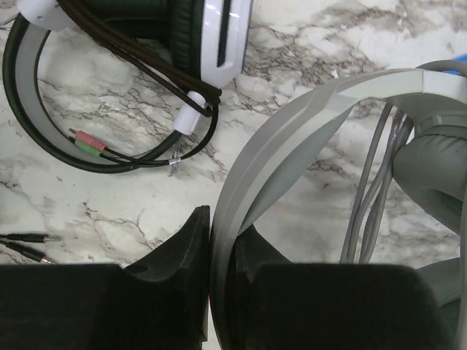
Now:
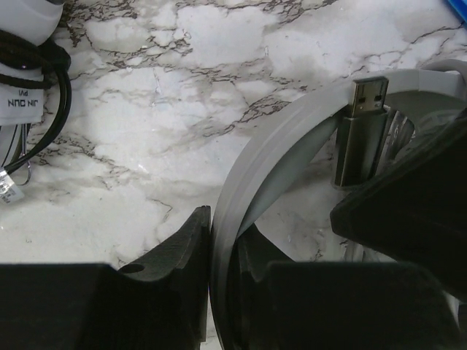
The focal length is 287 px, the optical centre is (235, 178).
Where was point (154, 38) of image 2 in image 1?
[275, 98]
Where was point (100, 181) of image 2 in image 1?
[210, 175]
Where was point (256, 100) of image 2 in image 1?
[321, 159]
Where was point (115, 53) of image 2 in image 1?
[248, 98]
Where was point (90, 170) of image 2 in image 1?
[207, 165]
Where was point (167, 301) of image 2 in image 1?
on the gripper
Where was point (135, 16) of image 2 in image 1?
[268, 79]
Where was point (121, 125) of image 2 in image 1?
[236, 144]
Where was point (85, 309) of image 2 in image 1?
on the gripper
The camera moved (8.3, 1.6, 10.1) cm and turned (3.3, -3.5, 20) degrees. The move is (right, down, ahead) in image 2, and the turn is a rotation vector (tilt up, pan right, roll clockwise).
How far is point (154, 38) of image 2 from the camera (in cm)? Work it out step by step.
Match in image 1: (275, 98)
Lens distortion: small
With the camera's turn undone = (275, 98) rotated by (-3.3, 3.5, -20) degrees = (265, 103)
Shift in x = 265 − 154 = 111 px
Pixels from centre = 265 − 235 = 30 px
Depth = (focal length × move right − pixels from centre × move ahead) ÷ shift = (287 × 8.3 − 30 × 10.1) ÷ 111 = (2382.1 − 303) ÷ 111 = 2079.1 ÷ 111 = 18.7 cm
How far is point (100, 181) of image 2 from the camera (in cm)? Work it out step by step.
Match in image 1: (210, 175)
Lens distortion: small
With the camera's turn undone = (210, 175) rotated by (-3.3, 3.5, -20) degrees = (231, 197)
Shift in x = 231 − 100 = 131 px
Pixels from centre = 231 − 235 = -4 px
Depth = (focal length × move right − pixels from centre × move ahead) ÷ shift = (287 × 8.3 − (-4) × 10.1) ÷ 131 = (2382.1 − (-40.4)) ÷ 131 = 2422.5 ÷ 131 = 18.5 cm
